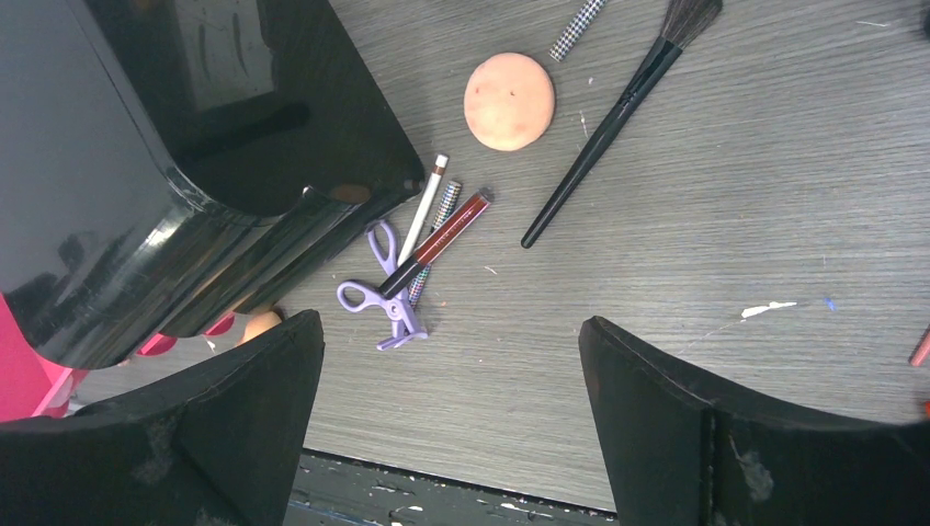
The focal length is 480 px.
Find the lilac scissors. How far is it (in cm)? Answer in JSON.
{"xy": [408, 329], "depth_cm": 35.7}
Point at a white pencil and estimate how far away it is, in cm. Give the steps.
Pixel: (434, 181)
Opposite edges: (402, 263), (443, 156)
Size in the image = √((443 - 402)² + (263 - 156)²) = 115 px
True size ≈ 8.6 cm
Distance = focal length · true size / size in the image = 480 · 8.6 / 115 = 35.9 cm
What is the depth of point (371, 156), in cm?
29.5
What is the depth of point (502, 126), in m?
0.299
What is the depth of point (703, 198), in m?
0.269
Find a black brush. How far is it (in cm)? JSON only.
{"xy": [676, 32], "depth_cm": 25.1}
